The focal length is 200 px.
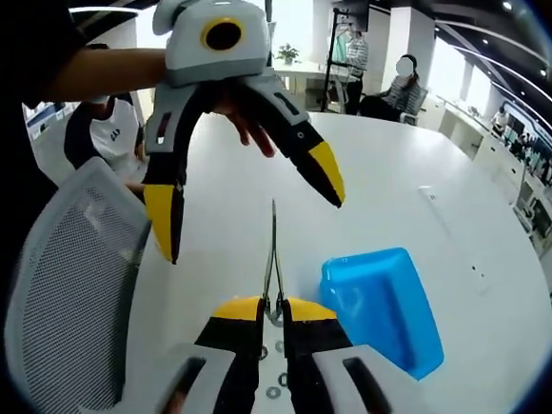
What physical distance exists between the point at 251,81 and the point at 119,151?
0.76 meters

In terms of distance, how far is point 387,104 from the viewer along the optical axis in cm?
165.1

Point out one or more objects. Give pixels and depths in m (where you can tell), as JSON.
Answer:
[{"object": "container", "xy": [383, 305], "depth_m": 0.216}, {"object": "tweezers", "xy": [273, 246]}, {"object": "grey mesh chair", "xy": [74, 289]}]

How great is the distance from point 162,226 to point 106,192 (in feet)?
0.74

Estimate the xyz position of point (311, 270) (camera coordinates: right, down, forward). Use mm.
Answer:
(48, 85, 258)

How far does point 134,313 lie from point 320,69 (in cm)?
252.6

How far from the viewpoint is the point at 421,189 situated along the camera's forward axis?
39.2 centimetres

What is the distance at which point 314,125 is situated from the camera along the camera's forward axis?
1.963 feet

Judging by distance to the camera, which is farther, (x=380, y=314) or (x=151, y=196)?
(x=380, y=314)

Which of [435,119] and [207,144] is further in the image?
[435,119]

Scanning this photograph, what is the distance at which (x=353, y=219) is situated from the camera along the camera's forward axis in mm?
324

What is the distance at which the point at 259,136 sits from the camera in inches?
7.55

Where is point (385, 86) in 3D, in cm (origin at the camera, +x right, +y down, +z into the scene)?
(225.3, -248.1, 312.8)

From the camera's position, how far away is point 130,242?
261mm

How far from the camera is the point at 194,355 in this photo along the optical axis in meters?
0.05

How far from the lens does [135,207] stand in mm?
284

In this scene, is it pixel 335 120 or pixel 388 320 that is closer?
pixel 388 320

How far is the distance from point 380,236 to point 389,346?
0.587 feet
